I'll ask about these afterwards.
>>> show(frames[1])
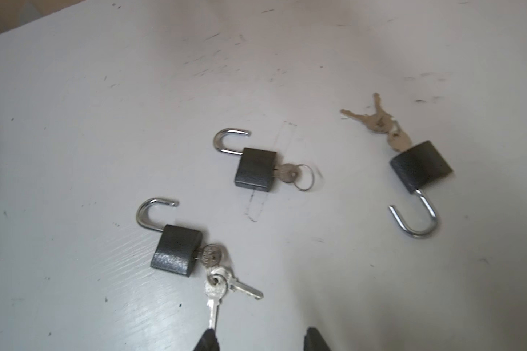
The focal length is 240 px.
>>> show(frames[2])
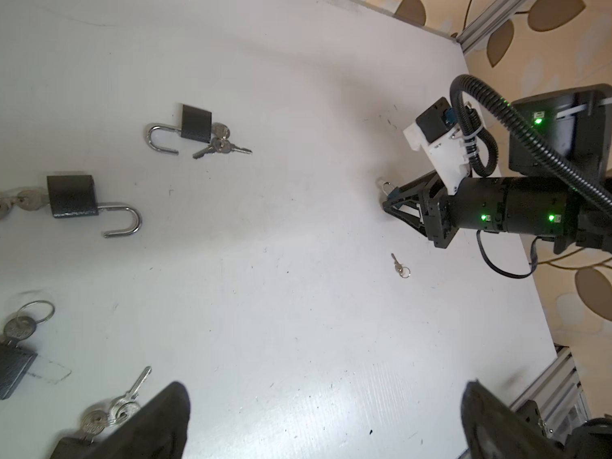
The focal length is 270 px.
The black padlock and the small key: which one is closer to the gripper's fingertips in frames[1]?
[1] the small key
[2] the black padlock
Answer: 1
